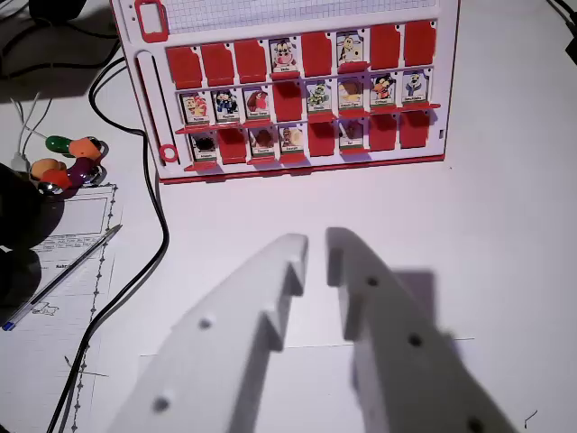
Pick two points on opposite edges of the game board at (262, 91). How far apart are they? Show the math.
Actual size ~ 30.6 cm
Endpoints: (134, 91), (450, 91)
Size in pixels = 450 - 134 = 316 px
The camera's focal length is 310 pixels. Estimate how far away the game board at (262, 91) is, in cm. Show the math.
Depth = focal length * actual size / size in pixels = 310 * 30.6 / 316 = 30.0 cm
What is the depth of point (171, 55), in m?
0.29
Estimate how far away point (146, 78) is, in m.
0.30
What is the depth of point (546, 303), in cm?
27.3
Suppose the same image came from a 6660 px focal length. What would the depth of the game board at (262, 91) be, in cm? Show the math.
Depth = focal length * actual size / size in pixels = 6660 * 30.6 / 316 = 644.9 cm
